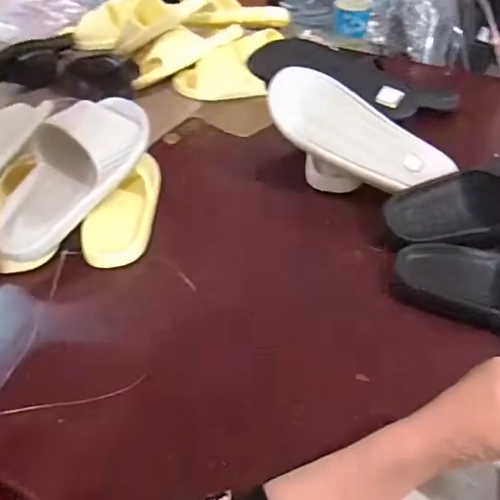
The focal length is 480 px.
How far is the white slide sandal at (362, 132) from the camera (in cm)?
68.6
